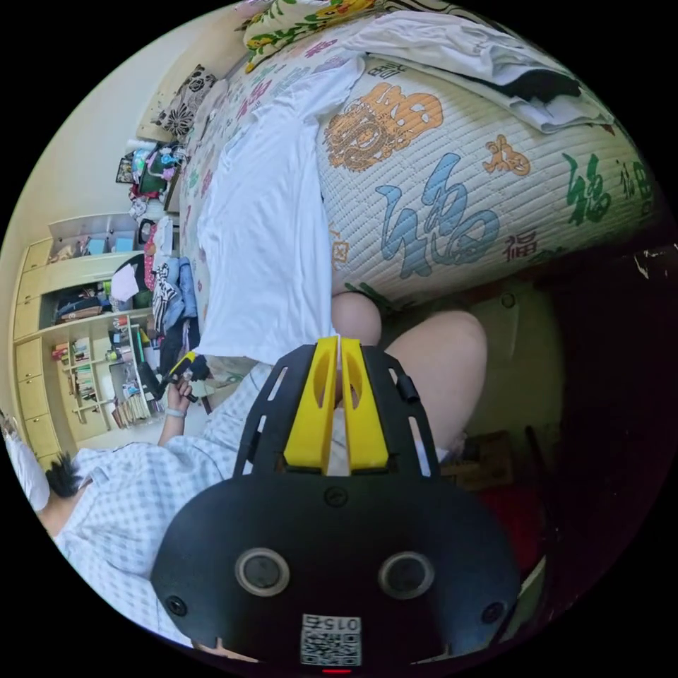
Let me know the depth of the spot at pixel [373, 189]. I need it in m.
0.19
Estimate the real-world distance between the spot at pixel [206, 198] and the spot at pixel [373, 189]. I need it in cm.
68
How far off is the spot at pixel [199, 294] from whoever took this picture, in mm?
602
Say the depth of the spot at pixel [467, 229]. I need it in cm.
16
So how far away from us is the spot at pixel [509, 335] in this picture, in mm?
428
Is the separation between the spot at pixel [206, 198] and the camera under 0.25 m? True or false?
false
